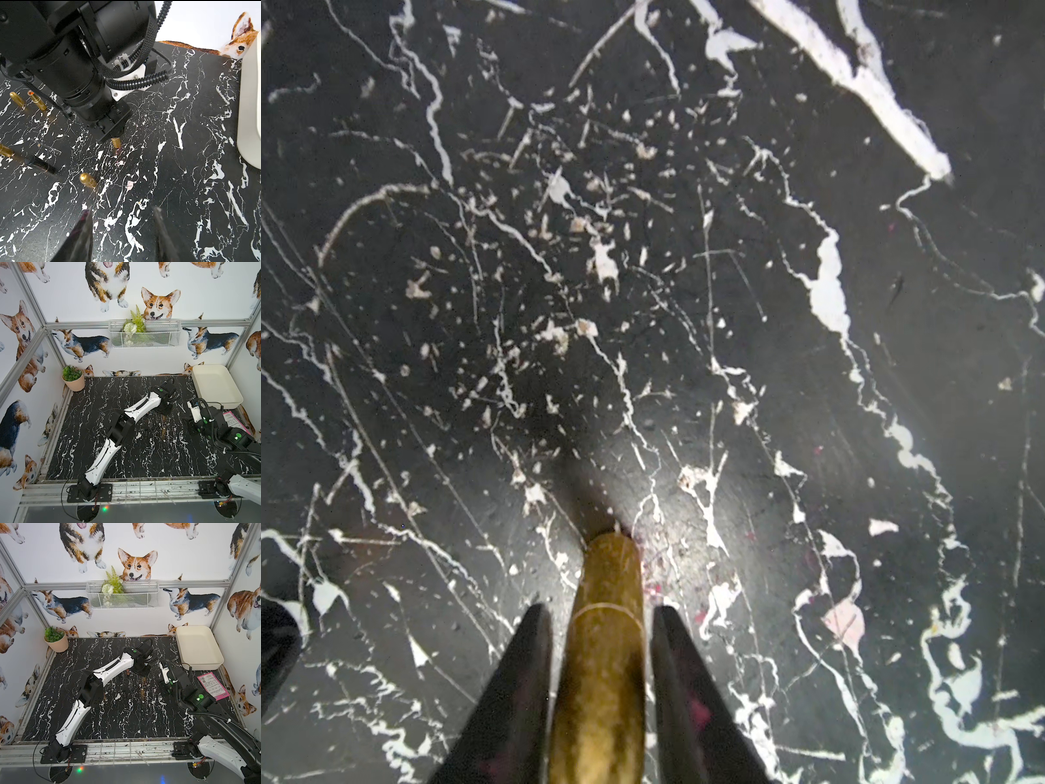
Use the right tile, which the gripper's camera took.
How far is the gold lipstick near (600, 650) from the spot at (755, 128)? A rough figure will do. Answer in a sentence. Measured in 3D, the distance from the gold lipstick near (600, 650) to the spot at (755, 128) is 5 inches.
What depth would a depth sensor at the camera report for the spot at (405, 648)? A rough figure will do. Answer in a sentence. Looking through the camera, the spot at (405, 648) is about 5 inches away.
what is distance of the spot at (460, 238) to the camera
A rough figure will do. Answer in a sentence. Relative to the camera, the spot at (460, 238) sits at a depth of 4 inches.
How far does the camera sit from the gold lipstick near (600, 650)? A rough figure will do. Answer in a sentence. From where the picture was taken, the gold lipstick near (600, 650) is about 4 inches away.
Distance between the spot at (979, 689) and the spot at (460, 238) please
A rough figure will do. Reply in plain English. Straight-line distance, the spot at (979, 689) to the spot at (460, 238): 9 inches.
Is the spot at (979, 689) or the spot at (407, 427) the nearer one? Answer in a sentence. Weighing the spot at (979, 689) against the spot at (407, 427) for camera distance, the nearer is the spot at (407, 427).
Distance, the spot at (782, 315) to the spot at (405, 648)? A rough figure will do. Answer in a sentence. Taking depth into account, the spot at (782, 315) and the spot at (405, 648) are 6 inches apart.
